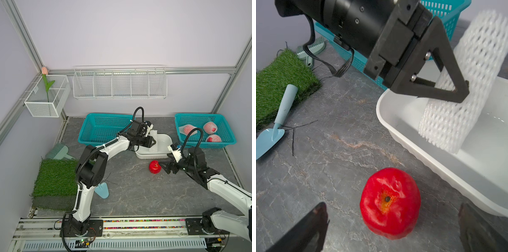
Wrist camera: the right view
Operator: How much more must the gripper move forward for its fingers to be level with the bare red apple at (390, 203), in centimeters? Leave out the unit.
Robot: 4.3
